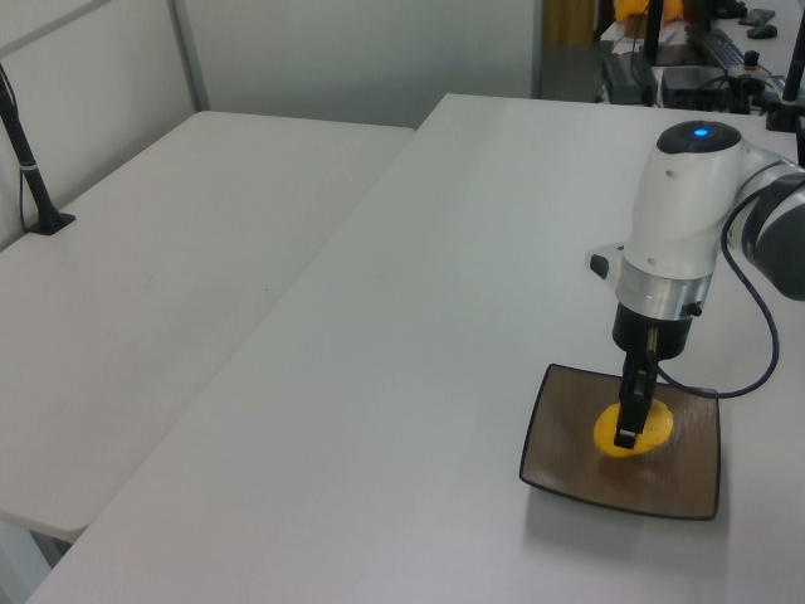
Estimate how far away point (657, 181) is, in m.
0.698
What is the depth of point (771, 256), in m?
0.676
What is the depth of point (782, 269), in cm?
66.6
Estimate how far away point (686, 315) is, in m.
0.752
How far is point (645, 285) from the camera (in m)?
0.743
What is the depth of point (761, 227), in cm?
68.8
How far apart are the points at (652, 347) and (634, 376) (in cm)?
3.8
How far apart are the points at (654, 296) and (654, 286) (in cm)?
1.1
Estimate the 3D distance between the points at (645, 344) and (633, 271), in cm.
8.2
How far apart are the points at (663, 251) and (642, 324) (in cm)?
8.6
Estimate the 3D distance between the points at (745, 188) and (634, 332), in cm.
17.4
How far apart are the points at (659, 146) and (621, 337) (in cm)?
20.5
